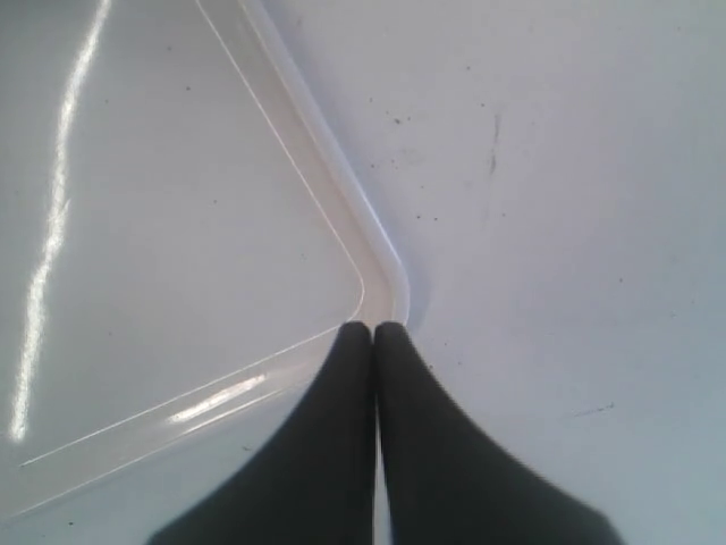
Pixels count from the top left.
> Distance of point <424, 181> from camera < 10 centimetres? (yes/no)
no
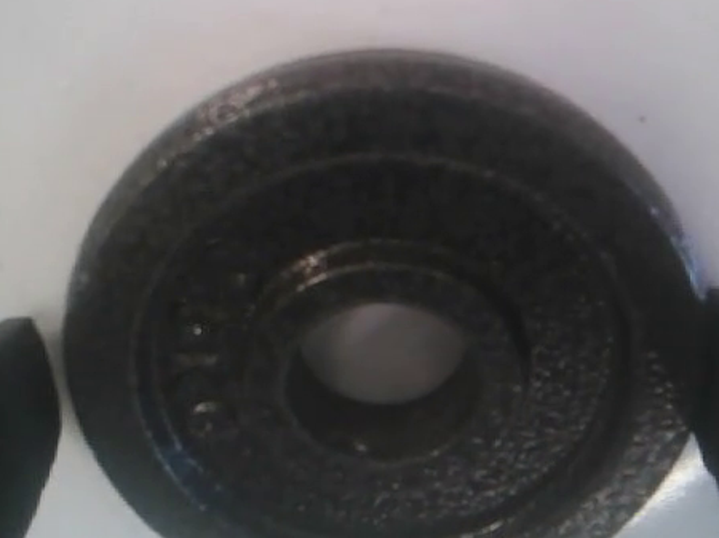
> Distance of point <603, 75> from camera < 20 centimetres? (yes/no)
yes
